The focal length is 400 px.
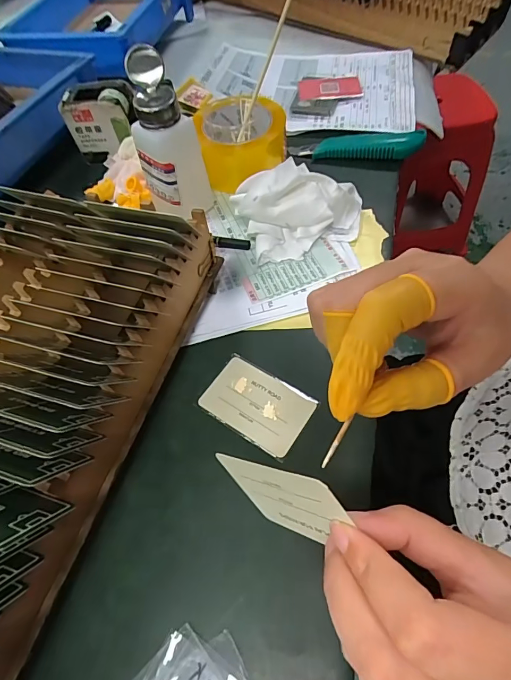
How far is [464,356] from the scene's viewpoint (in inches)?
6.91

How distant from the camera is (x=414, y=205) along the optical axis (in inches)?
54.87

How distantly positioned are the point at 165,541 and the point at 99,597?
0.168 ft

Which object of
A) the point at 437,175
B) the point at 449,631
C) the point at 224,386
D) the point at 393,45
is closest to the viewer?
the point at 449,631

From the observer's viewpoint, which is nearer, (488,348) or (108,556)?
(488,348)

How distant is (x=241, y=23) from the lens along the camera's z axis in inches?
26.30

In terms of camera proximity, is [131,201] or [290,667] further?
[131,201]

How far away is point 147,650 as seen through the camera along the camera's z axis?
0.242 meters

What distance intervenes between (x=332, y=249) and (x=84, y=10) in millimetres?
717

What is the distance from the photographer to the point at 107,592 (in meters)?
0.260

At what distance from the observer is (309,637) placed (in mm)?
241

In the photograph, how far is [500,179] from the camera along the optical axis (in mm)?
1484

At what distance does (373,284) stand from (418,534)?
0.343 feet

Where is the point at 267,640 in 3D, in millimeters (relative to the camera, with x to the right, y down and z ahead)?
(7, 184, 242)

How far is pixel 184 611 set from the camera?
9.90 inches

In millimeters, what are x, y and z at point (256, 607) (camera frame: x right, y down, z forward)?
(1, 170, 251)

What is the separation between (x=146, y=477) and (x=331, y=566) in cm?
18.0

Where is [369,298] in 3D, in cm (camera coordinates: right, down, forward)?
(4.6, -1.7, 16.1)

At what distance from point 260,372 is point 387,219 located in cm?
23.2

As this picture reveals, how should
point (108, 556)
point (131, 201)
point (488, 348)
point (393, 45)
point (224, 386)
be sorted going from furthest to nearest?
point (393, 45)
point (131, 201)
point (224, 386)
point (108, 556)
point (488, 348)

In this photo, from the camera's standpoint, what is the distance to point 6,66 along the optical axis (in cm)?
55.3

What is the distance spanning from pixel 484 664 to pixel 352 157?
482mm

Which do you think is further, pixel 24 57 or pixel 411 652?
pixel 24 57
